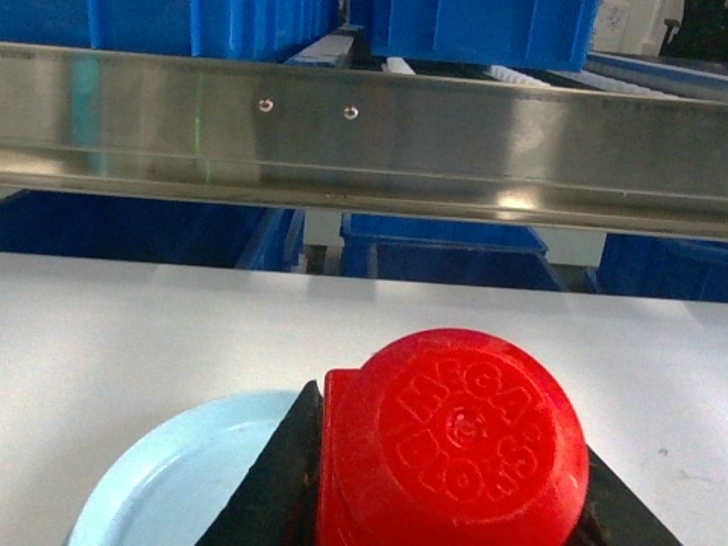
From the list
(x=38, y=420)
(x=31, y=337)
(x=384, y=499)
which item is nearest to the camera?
(x=384, y=499)

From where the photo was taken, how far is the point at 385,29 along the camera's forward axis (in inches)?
33.54

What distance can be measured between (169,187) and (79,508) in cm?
22.1

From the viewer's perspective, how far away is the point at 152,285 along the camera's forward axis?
479 millimetres

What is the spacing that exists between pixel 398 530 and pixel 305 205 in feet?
1.314

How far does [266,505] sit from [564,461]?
33 mm

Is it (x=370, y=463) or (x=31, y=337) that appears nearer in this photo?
(x=370, y=463)

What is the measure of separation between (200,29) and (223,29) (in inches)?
0.57

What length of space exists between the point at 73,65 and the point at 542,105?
0.304 metres

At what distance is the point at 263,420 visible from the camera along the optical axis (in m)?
0.359

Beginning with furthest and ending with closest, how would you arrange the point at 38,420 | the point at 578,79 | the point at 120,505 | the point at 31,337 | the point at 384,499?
the point at 578,79 > the point at 31,337 > the point at 38,420 > the point at 120,505 > the point at 384,499

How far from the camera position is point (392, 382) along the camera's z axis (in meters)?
0.068

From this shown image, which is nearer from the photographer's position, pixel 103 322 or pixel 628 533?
pixel 628 533

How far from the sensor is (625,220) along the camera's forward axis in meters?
0.454

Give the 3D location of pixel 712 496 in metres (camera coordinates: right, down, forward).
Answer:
(0.202, 0.130, 0.356)

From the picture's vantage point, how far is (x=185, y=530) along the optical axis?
29.9cm

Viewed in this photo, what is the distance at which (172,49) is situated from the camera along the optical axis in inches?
15.57

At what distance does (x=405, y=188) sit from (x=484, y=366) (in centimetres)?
37.9

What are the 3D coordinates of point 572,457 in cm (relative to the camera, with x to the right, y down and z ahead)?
(2.2, 2.0, 6.5)

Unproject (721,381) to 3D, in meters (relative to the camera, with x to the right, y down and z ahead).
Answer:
(0.262, 0.080, 0.448)

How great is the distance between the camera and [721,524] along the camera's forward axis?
0.339 meters

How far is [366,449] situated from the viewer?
0.064 metres

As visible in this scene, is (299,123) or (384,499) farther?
(299,123)
